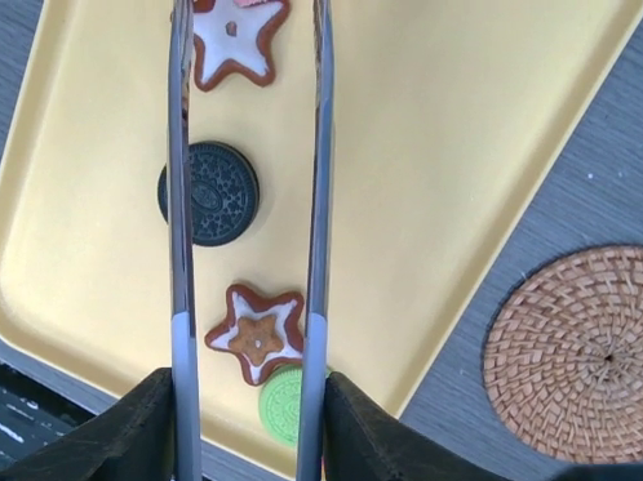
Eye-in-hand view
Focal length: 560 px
Which of the two, the woven coaster at column 612, row 344 or the black cookie at column 225, row 199, is closer to the fingers of the gripper? The black cookie
How far should I advance the hand so its fingertips are level with the star cookie at column 258, row 334? 7.9 cm
How far laterally do the gripper fingers have to travel to be aligned with the star cookie at column 258, row 334? Right 0.4 cm
